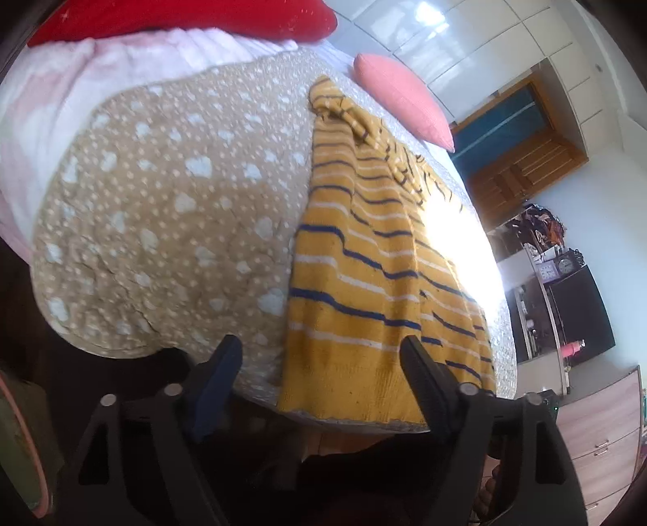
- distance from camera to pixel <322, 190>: 0.171 meters.
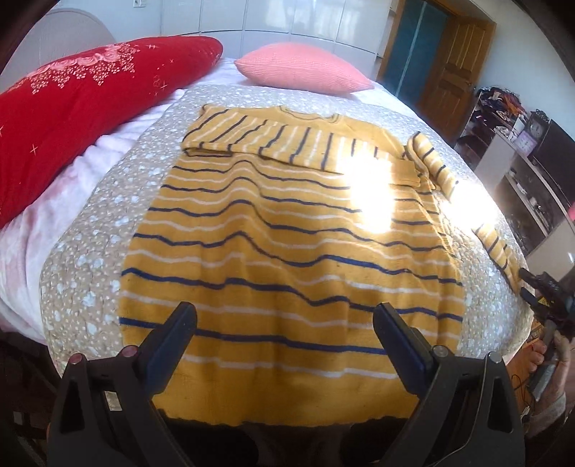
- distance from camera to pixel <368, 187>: 0.279 meters.
